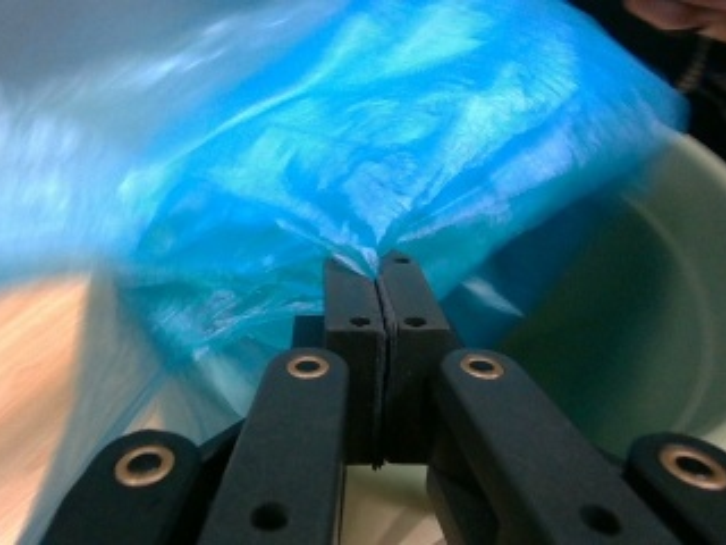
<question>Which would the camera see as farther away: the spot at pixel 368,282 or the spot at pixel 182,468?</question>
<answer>the spot at pixel 368,282</answer>
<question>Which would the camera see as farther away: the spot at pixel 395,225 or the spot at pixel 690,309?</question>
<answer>the spot at pixel 690,309</answer>
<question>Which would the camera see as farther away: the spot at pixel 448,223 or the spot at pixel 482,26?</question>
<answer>the spot at pixel 482,26</answer>
